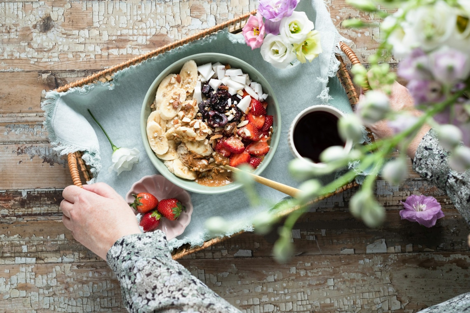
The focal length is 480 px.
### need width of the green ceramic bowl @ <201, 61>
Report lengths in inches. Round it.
Roughly 8 inches

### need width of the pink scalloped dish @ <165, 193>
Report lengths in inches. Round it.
Roughly 4 inches

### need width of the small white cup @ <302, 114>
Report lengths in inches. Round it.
Roughly 3 inches

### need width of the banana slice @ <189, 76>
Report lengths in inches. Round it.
Roughly 1 inch

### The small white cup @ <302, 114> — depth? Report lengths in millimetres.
Roughly 646 millimetres

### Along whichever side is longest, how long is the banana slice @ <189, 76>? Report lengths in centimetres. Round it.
Roughly 5 centimetres

